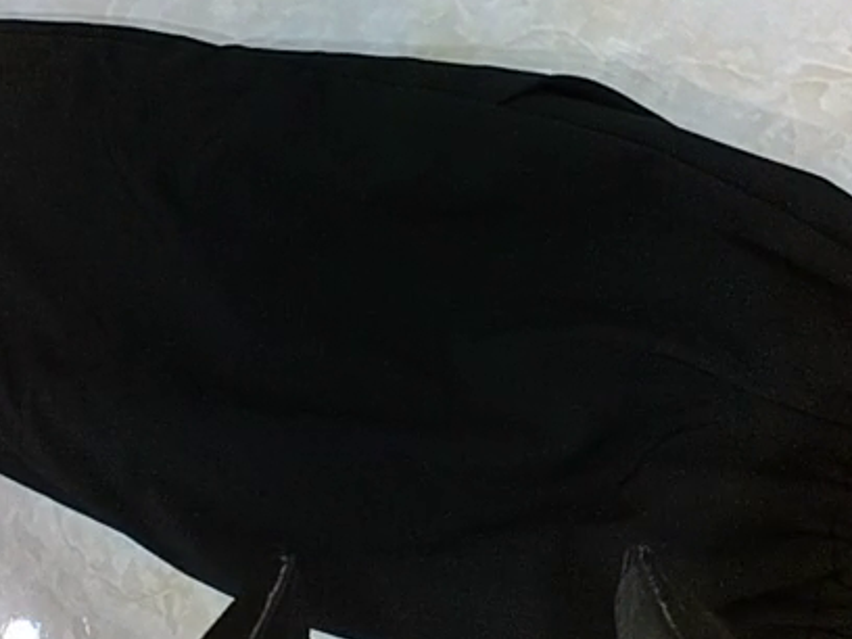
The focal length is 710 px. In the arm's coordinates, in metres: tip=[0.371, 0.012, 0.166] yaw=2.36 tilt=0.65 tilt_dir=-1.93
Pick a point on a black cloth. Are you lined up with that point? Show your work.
Black cloth: pixel (454, 333)
Going straight down, the gripper lands at: (583, 448)
Error right in the image ~ -0.047 m
Error up in the image ~ 0.038 m
Image right, in the arm's axes = (cos(yaw), sin(yaw)) = (cos(2.36), sin(2.36)) = (-0.710, 0.704)
Image up, in the arm's axes = (-sin(yaw), cos(yaw)) = (-0.704, -0.710)
Move = error right * image right + error up * image up = -0.047 * (-0.710, 0.704) + 0.038 * (-0.704, -0.710) = (0.007, -0.060) m
Goal = tip + move = (0.371, 0.012) + (0.007, -0.060) = (0.378, -0.048) m
Length of the move = sqrt(0.007**2 + (-0.060)**2) = 0.060 m
Lined up (within 0.02 m)? 0.060 >= 0.02, so no
